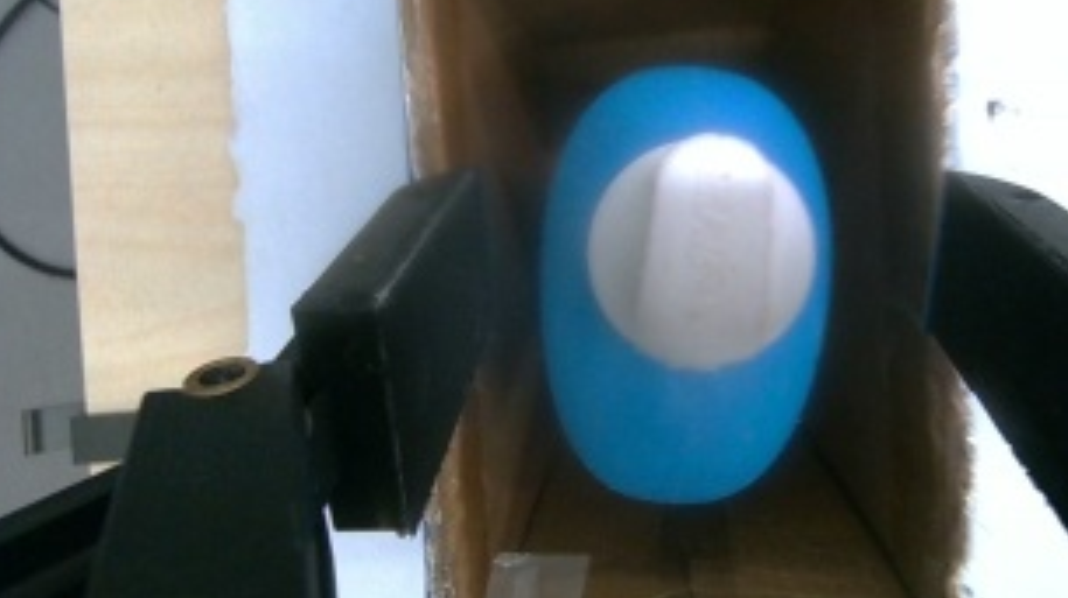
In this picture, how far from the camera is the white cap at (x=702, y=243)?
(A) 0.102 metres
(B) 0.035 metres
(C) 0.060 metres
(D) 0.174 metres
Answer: (A) 0.102 metres
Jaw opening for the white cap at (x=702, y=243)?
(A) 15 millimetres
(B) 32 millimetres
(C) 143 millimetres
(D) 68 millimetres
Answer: (B) 32 millimetres
